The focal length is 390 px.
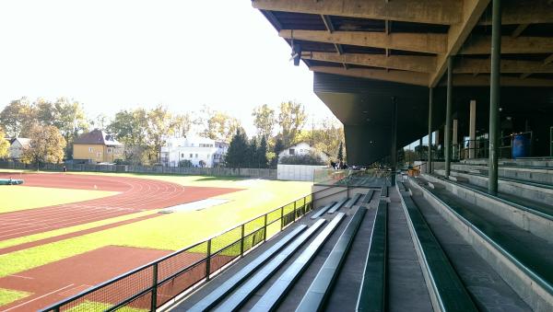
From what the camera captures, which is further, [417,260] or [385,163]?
[385,163]

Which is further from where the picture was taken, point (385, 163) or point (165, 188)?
point (165, 188)

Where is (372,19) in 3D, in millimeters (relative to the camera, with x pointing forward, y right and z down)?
(12016, 3002, -4252)

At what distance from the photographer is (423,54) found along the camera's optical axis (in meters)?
15.0

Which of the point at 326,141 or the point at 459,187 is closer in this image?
the point at 459,187

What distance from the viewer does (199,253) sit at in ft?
30.2

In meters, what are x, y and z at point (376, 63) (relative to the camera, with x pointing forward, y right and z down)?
(15.46, 4.01, -3.70)

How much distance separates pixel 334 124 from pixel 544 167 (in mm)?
73834

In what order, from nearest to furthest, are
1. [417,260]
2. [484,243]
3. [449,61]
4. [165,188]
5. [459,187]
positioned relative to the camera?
[484,243] < [417,260] < [459,187] < [449,61] < [165,188]

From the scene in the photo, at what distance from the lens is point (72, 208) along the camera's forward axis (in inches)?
1073

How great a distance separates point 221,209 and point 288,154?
4909 cm

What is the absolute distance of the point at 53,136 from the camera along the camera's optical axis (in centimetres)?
7188

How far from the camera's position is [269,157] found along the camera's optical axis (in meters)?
77.8

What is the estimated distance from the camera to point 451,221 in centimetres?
649

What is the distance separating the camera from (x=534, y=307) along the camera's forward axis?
298 cm

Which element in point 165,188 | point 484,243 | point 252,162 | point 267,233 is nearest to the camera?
point 484,243

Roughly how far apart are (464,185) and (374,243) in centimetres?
299

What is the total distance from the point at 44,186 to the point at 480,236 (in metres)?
49.3

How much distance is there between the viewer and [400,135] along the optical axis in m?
35.4

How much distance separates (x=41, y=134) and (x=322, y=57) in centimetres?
7095

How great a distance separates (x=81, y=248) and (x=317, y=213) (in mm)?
9777

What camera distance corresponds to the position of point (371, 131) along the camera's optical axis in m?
34.7

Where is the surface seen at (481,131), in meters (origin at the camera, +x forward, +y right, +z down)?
(29.50, 15.69, -1.90)
